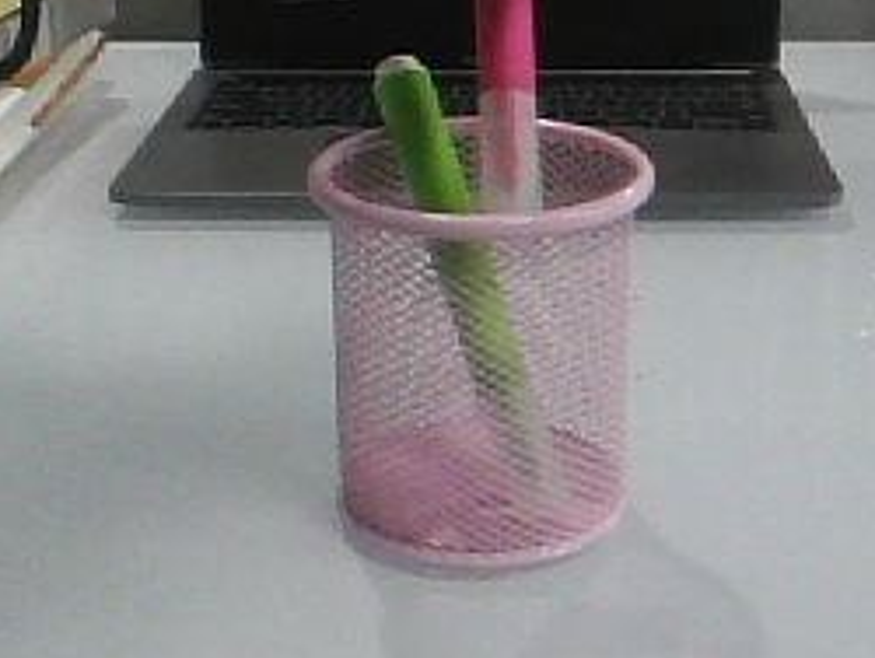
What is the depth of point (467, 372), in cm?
42.9
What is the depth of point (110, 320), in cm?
62.0
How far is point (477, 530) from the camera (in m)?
0.448
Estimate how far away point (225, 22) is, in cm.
89.2
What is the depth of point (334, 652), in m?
0.425
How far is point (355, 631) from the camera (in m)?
0.433
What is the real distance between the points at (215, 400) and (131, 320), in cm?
8.0
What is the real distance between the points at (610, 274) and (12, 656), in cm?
17.6
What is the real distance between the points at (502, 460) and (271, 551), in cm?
7.6
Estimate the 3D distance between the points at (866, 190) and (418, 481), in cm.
36.9
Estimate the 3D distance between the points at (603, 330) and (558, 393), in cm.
2.1
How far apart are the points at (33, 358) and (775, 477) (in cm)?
25.6
